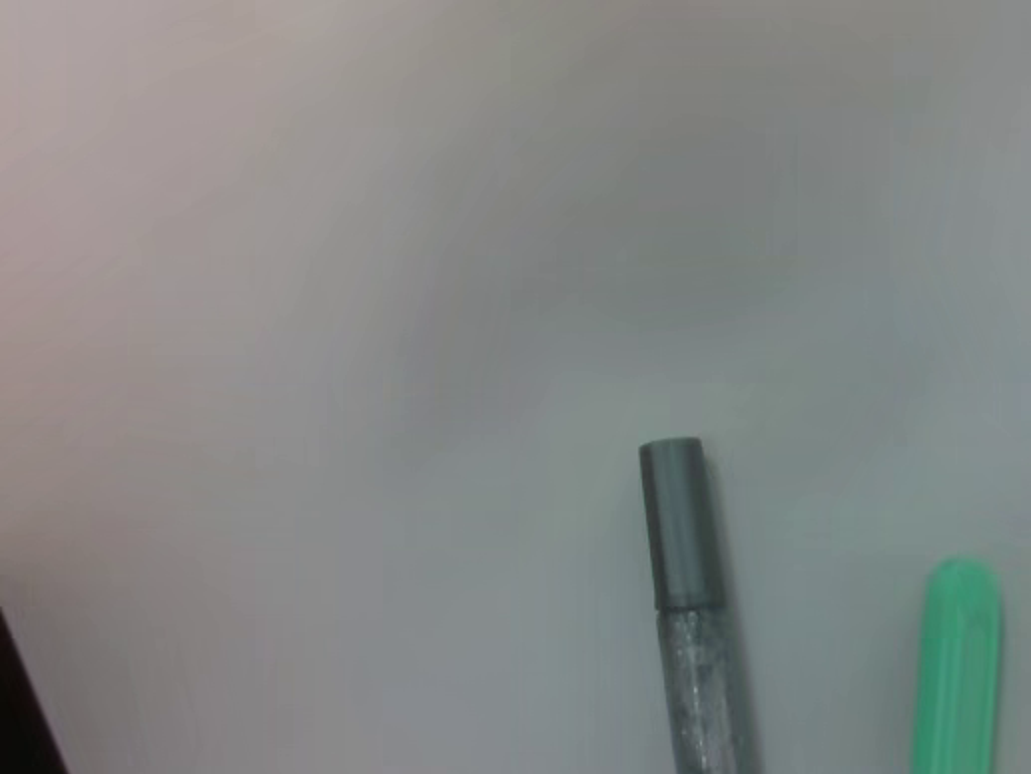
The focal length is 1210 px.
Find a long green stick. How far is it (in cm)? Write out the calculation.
Pixel: (948, 759)
Edge pixels: (912, 756), (992, 762)
Span in pixels = √((992 - 912)² + (762 - 756)²) = 80 px
Real span ≈ 1.3 cm
Depth = focal length · real span / span in pixels = 1210 · 1.3 / 80 = 19.7 cm
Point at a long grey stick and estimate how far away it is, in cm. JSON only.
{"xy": [698, 681], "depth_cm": 22.4}
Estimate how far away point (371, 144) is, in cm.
26.3
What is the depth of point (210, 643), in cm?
26.5
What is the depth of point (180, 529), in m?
0.269
